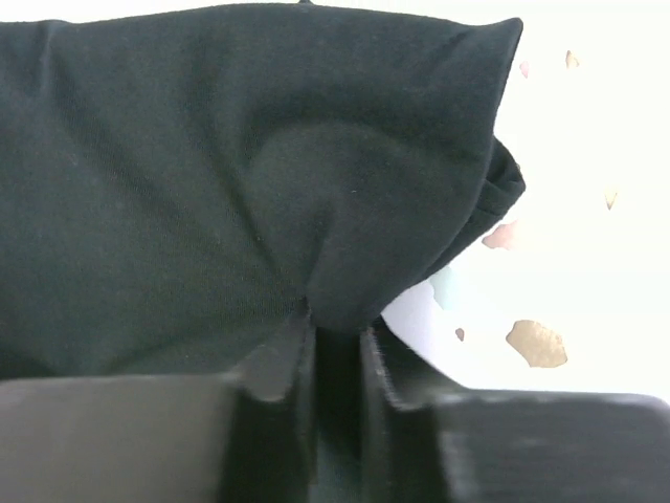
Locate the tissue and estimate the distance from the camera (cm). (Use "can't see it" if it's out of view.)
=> can't see it
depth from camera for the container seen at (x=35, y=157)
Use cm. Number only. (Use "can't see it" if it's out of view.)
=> can't see it
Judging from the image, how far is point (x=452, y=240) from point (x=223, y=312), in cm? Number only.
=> 8.7
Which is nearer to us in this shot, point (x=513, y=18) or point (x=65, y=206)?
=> point (x=513, y=18)
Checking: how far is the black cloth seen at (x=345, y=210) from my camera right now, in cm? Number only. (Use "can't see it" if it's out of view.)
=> 12.4
